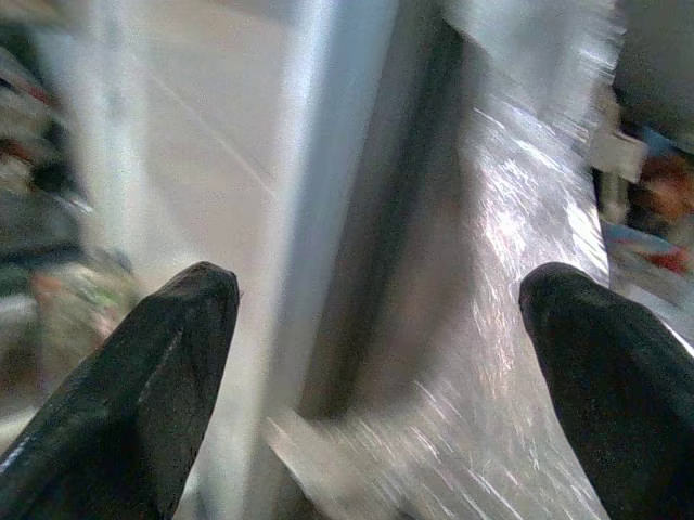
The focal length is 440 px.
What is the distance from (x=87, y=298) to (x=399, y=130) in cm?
50.9

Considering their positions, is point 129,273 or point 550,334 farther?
point 129,273

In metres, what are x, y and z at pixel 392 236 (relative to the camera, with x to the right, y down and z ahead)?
(0.022, -0.009, 0.204)

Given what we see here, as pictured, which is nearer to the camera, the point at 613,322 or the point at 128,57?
the point at 613,322

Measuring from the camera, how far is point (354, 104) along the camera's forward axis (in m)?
0.18

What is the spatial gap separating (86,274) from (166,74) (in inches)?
11.99

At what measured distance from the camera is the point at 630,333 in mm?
67

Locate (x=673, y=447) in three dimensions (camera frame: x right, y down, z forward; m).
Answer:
(0.044, 0.026, 0.058)

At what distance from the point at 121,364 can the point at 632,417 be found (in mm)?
75

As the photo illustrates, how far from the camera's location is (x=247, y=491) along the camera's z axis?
0.35m

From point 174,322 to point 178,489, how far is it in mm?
29

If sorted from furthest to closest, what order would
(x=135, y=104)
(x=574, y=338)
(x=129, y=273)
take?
(x=129, y=273), (x=135, y=104), (x=574, y=338)

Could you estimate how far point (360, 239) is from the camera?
0.21 m

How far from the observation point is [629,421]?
0.218 feet

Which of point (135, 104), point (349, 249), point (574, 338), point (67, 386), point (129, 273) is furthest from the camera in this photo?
point (129, 273)

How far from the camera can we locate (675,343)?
6.6 centimetres

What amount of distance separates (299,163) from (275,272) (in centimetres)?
7.3

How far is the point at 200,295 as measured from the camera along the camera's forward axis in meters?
0.08

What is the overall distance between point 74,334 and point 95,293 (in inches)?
2.18

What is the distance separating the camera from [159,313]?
0.231 ft

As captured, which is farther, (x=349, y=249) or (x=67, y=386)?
(x=349, y=249)

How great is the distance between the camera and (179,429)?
0.230ft

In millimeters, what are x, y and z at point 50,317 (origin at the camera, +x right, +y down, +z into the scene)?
(-349, 73, 517)
